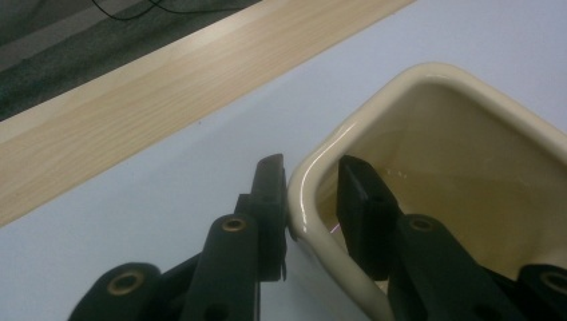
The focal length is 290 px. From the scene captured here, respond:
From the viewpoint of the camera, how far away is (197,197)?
0.619 ft

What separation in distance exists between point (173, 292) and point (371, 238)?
1.97 inches

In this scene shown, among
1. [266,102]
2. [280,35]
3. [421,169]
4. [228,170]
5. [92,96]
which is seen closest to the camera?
[421,169]

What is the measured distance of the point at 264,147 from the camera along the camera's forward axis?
20.4 cm

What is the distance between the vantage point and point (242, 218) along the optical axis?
0.236 feet

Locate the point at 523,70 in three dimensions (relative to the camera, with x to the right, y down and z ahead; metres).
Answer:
(0.202, -0.076, 0.242)

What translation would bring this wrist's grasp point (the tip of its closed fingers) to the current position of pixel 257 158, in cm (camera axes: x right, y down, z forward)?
(-2.8, -0.9, 8.8)

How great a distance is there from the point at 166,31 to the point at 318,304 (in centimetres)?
122.5

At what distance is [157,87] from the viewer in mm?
247

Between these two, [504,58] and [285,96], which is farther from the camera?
[504,58]

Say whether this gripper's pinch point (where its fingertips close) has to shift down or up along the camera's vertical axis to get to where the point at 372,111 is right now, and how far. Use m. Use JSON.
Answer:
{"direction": "up", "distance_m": 0.022}

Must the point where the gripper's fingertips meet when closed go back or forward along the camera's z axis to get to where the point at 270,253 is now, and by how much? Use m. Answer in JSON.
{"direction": "back", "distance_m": 0.039}

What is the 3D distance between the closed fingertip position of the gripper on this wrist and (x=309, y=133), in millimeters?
101

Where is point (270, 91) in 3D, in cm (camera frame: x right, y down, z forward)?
(-1.0, -5.3, 22.3)

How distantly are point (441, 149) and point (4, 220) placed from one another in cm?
27.0

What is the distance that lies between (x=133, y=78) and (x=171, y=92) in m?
0.039

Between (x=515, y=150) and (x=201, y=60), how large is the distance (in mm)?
242

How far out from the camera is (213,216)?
18.4 cm

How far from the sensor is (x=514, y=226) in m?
0.098

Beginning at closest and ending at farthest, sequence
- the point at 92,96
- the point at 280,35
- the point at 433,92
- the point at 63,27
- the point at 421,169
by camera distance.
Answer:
the point at 433,92
the point at 421,169
the point at 92,96
the point at 280,35
the point at 63,27

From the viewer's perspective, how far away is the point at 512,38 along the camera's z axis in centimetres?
25.7

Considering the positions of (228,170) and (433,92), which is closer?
(433,92)

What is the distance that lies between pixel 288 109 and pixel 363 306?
0.552 feet

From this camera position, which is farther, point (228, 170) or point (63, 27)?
point (63, 27)

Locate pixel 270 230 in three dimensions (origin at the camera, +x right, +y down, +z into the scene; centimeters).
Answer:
(-0.3, 1.8, 7.5)

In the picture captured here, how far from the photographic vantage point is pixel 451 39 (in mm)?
254

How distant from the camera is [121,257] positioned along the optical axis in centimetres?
17.2
